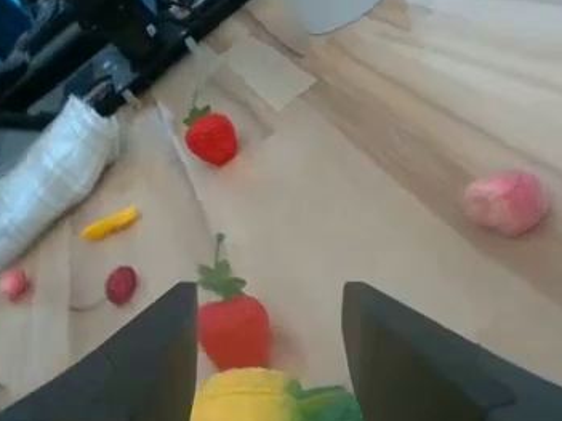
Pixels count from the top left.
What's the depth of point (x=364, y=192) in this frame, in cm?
31.6

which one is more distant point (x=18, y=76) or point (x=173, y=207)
point (x=18, y=76)

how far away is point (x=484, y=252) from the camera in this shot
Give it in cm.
24.8

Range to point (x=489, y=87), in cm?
31.9

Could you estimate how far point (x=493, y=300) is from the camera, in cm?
23.0

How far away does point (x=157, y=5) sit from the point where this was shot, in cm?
74.2

